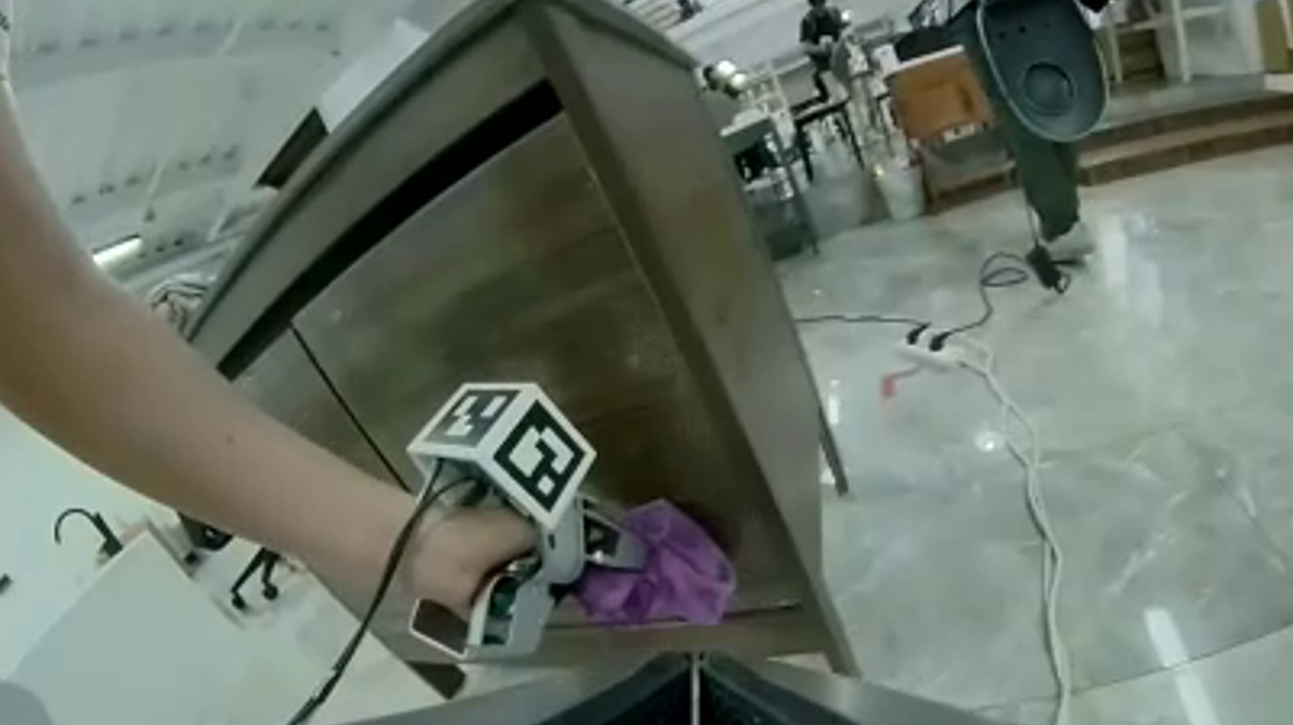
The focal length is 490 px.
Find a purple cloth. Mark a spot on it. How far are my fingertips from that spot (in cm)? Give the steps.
Where the fingertips would meet: at (660, 648), depth ≈ 10.7 cm
Purple cloth: at (685, 575), depth ≈ 39.6 cm
Forward = object depth - fingertip depth = 39.6 - 10.7 = 28.9 cm
Right of the fingertips ≈ 0.3 cm
Down from the fingertips ≈ 7.8 cm
Straight-line distance = √(forward² + right² + down²) = √(28.9² + 0.3² + 7.8²) = 29.9 cm
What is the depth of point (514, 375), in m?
0.373
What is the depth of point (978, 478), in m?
0.747
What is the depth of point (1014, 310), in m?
1.148
